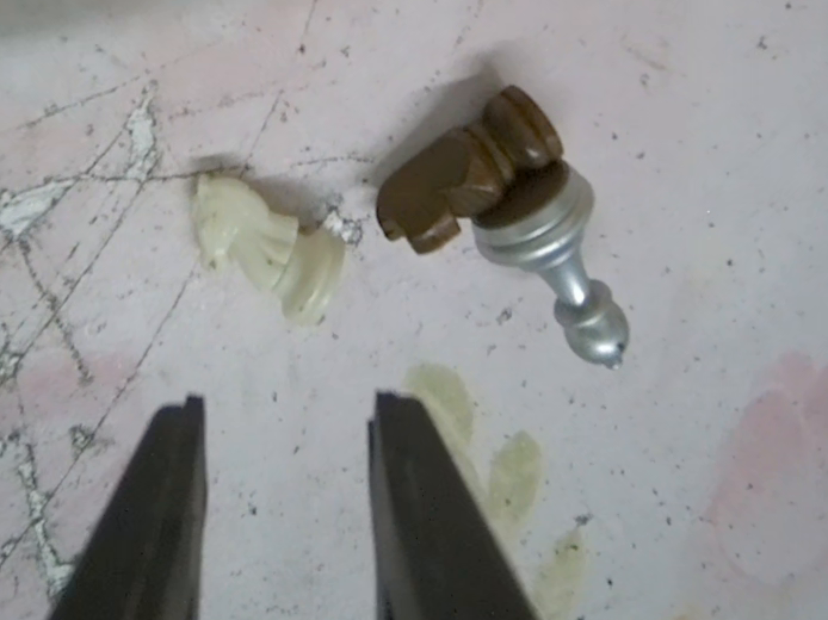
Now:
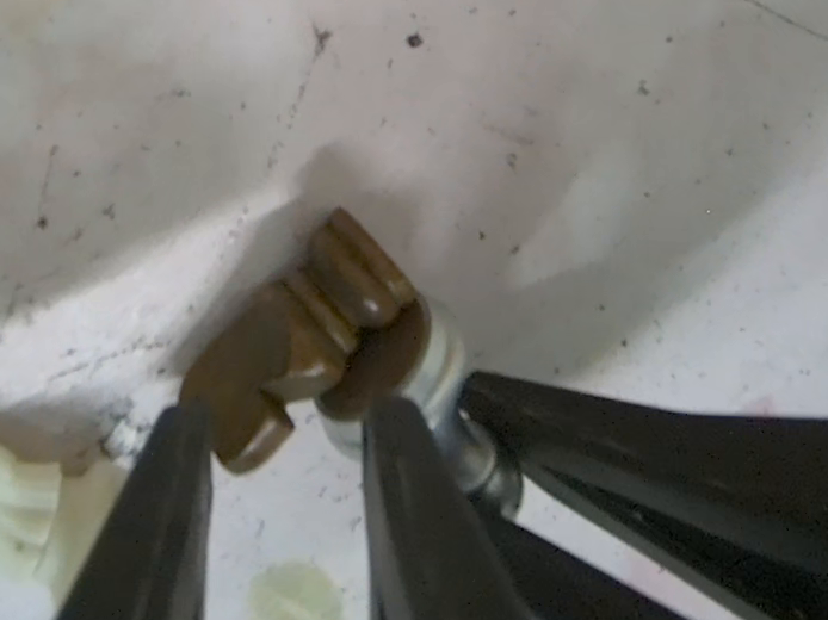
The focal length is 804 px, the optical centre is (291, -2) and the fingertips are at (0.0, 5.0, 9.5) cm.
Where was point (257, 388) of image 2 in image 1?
[438, 192]
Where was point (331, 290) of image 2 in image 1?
[502, 136]
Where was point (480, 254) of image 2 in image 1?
[611, 152]
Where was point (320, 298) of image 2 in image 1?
[493, 140]
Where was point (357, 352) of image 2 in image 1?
[514, 184]
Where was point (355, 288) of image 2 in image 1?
[521, 138]
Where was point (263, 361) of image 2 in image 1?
[445, 175]
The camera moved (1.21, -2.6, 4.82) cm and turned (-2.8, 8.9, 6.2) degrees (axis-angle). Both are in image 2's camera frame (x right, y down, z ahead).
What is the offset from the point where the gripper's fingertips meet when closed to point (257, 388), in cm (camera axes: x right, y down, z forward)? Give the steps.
Match in image 1: (438, 192)
Lens distortion: small
With the camera's turn undone = (438, 192) rotated by (2.8, -8.9, -6.2) degrees = (328, 138)
Parallax in y = 138 - 388 = -250 px
Pixels from centre = 138 - (-2) = 140 px
Depth = (focal length * move down - pixels from centre * move ahead) / parallax = (804 * (-2.6) - 140 * 4.82) / (-250) = (-2090.4 - 674.8) / (-250) = -2765.2 / (-250) = 11.1 cm
Right of the camera: about -0.5 cm
Down from the camera: about 5.0 cm
Offset = (right, down, depth) - fingertips = (-0.5, 5.0, 11.1) - (0.0, 5.0, 9.5) = (-0.5, 0.0, 1.6) cm
Would the fingertips close on that exact spot? maybe
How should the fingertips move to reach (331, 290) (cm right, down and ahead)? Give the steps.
Match in image 1: (502, 136)
Lens distortion: small
With the camera's turn undone = (502, 136) rotated by (2.8, -8.9, -6.2) degrees = (383, 76)
Parallax in y = 76 - 290 = -214 px
Pixels from centre = 76 - (-2) = 78 px
Depth = (focal length * move down - pixels from centre * move ahead) / parallax = (804 * (-2.6) - 78 * 4.82) / (-214) = (-2090.4 - 375.96) / (-214) = -2466.36 / (-214) = 11.5 cm
Right of the camera: about 0.6 cm
Down from the camera: about 3.9 cm
Offset = (right, down, depth) - fingertips = (0.6, 3.9, 11.5) - (0.0, 5.0, 9.5) = (0.6, -1.1, 2.0) cm
Would the fingertips close on that exact spot? no
